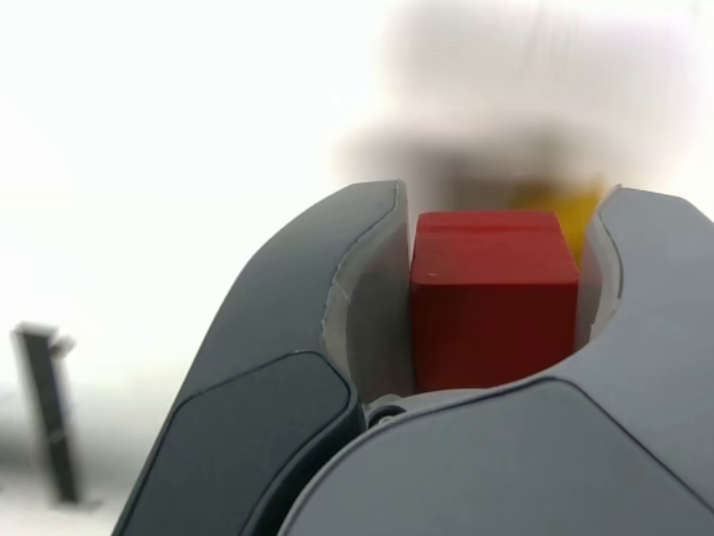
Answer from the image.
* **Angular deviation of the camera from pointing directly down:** 33°
